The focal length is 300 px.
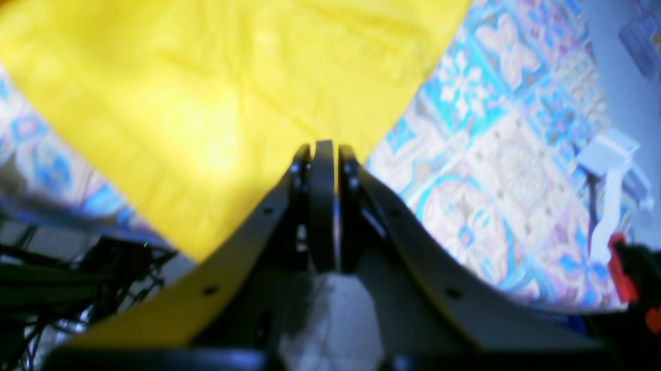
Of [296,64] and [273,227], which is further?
[296,64]

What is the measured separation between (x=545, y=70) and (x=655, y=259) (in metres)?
0.202

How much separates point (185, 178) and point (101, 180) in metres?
0.035

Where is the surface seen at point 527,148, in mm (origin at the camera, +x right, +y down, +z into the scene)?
(176, -33, 268)

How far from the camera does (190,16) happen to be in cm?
17.4

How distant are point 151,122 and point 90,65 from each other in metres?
0.041

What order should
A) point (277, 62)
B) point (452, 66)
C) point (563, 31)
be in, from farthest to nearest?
1. point (563, 31)
2. point (452, 66)
3. point (277, 62)

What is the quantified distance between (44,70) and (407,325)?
0.189 metres

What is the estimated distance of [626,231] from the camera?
28.8 centimetres

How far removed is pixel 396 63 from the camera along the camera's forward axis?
0.229 m

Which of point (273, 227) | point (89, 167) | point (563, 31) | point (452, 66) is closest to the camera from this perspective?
point (273, 227)

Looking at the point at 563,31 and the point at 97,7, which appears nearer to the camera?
the point at 97,7

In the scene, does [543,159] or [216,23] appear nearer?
[216,23]

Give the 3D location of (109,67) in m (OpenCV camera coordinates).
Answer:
(-0.112, -0.060, 0.151)

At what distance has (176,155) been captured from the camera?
151 millimetres

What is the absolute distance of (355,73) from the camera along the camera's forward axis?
0.694 feet

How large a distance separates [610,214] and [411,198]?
0.192 meters

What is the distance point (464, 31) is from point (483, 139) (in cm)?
11.1

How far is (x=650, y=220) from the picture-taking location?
317mm

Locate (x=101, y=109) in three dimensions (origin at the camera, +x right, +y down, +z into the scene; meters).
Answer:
(-0.110, -0.037, 0.144)

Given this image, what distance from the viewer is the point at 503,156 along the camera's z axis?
0.252 m

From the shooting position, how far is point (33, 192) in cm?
12.8

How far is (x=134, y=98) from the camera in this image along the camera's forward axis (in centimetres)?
15.1
